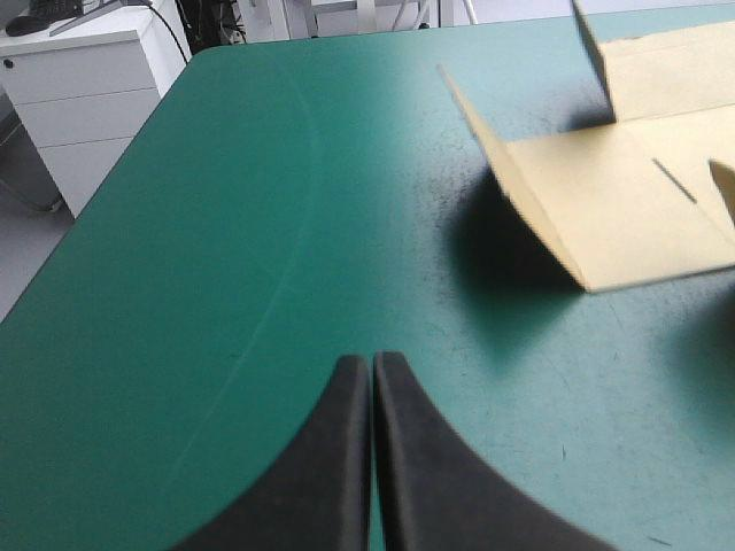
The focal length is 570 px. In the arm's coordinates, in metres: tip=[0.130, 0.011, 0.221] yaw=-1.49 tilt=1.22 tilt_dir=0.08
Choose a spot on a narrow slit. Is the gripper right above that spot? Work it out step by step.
Narrow slit: at (657, 161)
Spot straight below the gripper: below the image
Error right in the image ≈ 0.234 m
Error up in the image ≈ 0.314 m
Image right, in the arm's axes = (cos(yaw), sin(yaw)) = (cos(-1.49), sin(-1.49)) = (0.081, -0.997)
Image up, in the arm's axes = (-sin(yaw), cos(yaw)) = (0.997, 0.081)
Move = error right × image right + error up × image up = 0.234 × (0.081, -0.997) + 0.314 × (0.997, 0.081) = (0.332, -0.208) m
Target = tip + move = (0.130, 0.011) + (0.332, -0.208) = (0.462, -0.197) m
Length of the move = √(0.332² + (-0.208)²) = 0.392 m
Lined up (within 0.02 m)? 0.392 ≥ 0.02, so no
